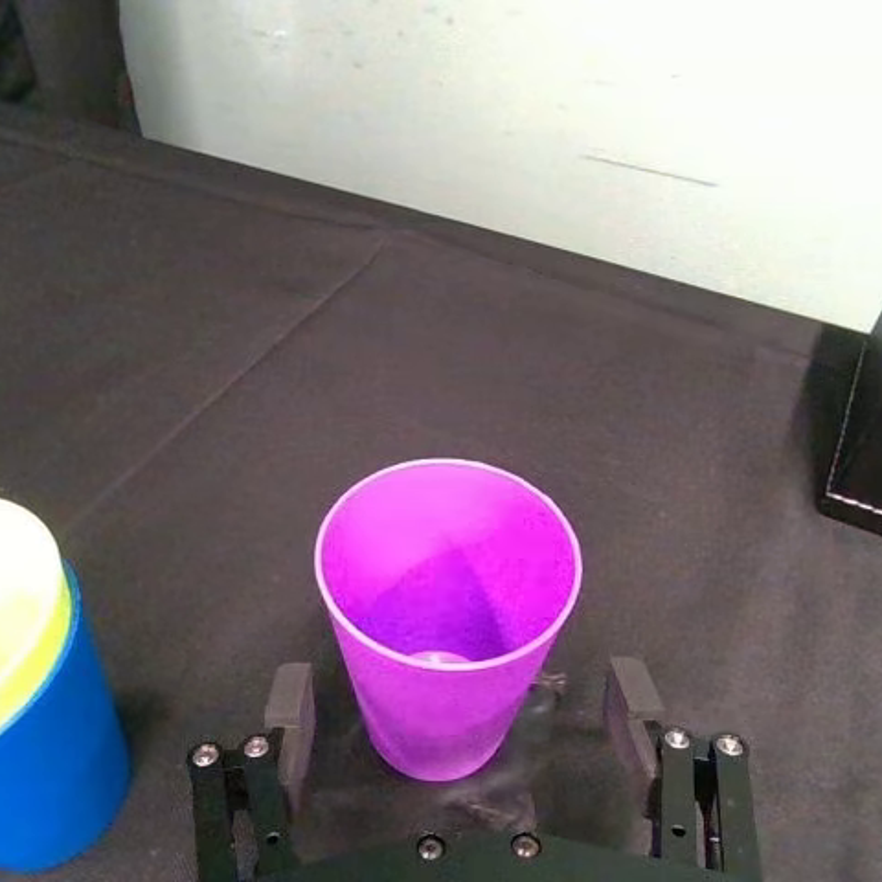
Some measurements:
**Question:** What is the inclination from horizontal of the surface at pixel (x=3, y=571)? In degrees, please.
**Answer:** 67 deg.

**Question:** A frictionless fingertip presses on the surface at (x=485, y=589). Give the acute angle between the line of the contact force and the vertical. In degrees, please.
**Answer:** 85 deg.

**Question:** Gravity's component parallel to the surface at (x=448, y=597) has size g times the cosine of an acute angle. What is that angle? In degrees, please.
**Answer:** 7 deg.

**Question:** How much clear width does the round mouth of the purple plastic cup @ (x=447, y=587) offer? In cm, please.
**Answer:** 6.0 cm.

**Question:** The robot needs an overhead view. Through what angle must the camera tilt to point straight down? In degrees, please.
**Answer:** 46 deg.

